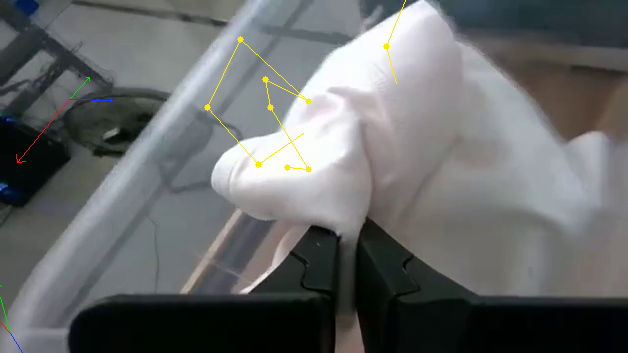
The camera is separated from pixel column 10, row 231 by 7 feet.
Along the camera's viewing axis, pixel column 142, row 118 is 4 feet out.
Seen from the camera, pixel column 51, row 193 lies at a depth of 7 feet.
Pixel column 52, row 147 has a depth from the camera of 6 feet.
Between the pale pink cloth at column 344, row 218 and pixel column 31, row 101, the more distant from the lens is pixel column 31, row 101.
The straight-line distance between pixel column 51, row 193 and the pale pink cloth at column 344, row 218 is 8 feet.
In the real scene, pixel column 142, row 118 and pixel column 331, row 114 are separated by 4 feet, point to point.
